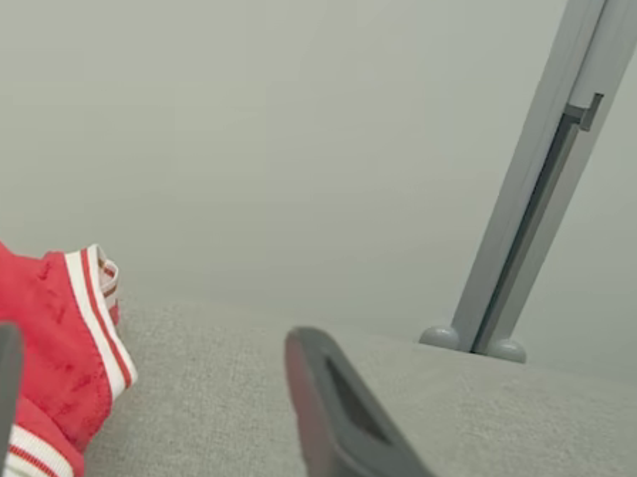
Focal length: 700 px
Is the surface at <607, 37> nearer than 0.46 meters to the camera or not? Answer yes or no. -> no
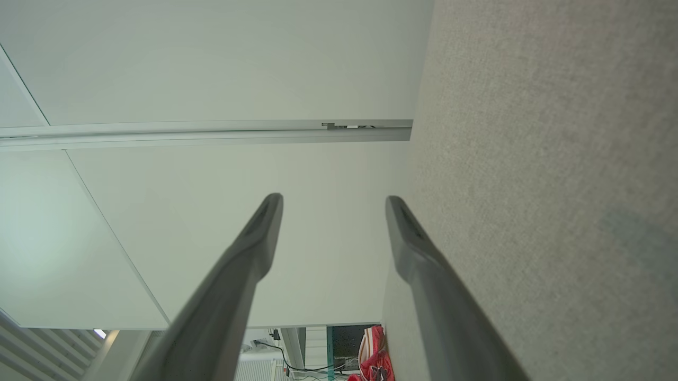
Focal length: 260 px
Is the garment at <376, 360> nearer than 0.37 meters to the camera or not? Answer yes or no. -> no
